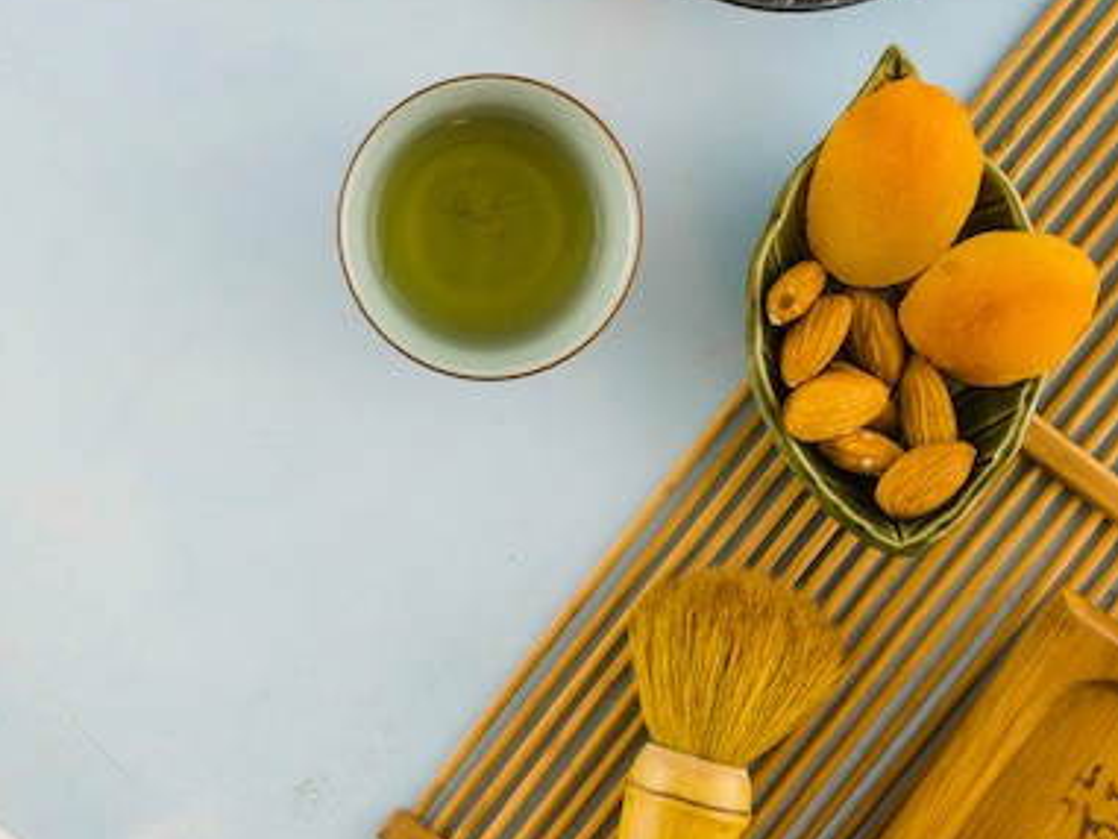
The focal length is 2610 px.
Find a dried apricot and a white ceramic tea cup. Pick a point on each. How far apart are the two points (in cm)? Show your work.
Dried apricot: pixel (893, 183), depth ≈ 55.8 cm
White ceramic tea cup: pixel (585, 244), depth ≈ 59.7 cm
Difference across the image ≈ 6.1 cm
Depth difference = 59.7 − 55.8 = 3.9 cm
Straight-line distance = √(difference across the image² + depth difference²) = √(6.1² + 3.9²) = 7.2 cm
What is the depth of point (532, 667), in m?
0.614
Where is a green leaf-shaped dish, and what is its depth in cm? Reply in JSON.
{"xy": [975, 406], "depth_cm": 58.7}
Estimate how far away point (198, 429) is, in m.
0.616
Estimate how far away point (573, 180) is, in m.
0.596
